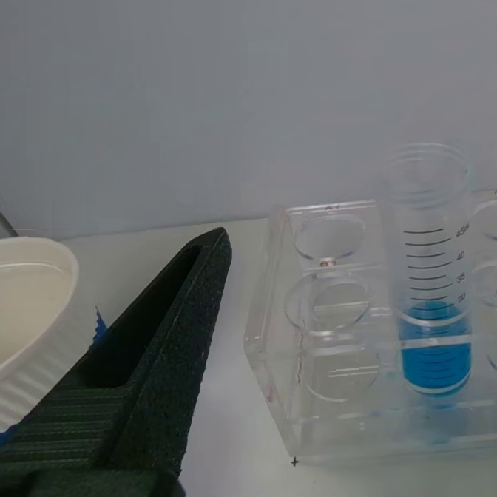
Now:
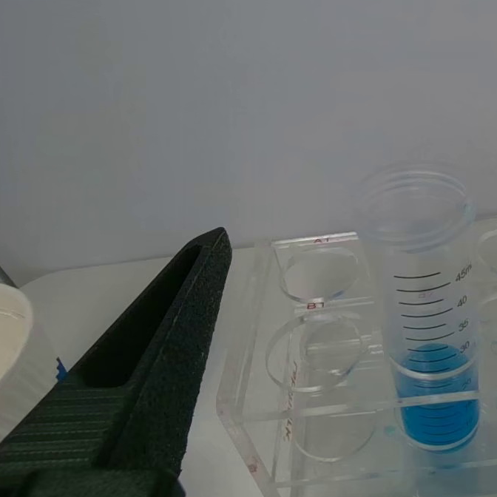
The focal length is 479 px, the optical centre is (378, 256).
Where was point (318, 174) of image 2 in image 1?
[325, 145]
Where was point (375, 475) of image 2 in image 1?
[379, 413]
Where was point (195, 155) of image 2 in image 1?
[210, 125]
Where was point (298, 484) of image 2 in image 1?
[309, 421]
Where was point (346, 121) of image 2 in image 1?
[354, 96]
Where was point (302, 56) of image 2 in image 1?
[316, 34]
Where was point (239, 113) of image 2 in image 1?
[253, 86]
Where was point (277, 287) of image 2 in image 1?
[286, 250]
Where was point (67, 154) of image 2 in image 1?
[88, 120]
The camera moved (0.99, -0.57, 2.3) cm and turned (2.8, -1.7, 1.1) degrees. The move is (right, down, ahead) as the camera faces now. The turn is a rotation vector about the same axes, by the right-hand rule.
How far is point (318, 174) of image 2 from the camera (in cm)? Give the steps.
In image 1: (325, 145)
Lens distortion: small
With the camera's turn undone = (325, 145) rotated by (-2.8, 1.7, -1.1) degrees = (338, 171)
Parallax in x = 338 - 318 = 20 px
Pixels from centre = 338 - 378 = -40 px
Depth = (focal length * move right - pixels from centre * move ahead) / parallax = (479 * 0.99 - (-40) * 2.3) / 20 = (474.21 - (-92)) / 20 = 566.21 / 20 = 28.3 cm
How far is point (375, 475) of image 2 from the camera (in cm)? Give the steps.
In image 1: (379, 413)
Lens distortion: small
With the camera's turn undone = (379, 413) rotated by (-2.8, 1.7, -1.1) degrees = (397, 439)
Parallax in y = 439 - 475 = -36 px
Pixels from centre = 439 - 256 = 183 px
Depth = (focal length * move down - pixels from centre * move ahead) / parallax = (479 * (-0.57) - 183 * 2.3) / (-36) = (-273.03 - 420.9) / (-36) = -693.93 / (-36) = 19.3 cm
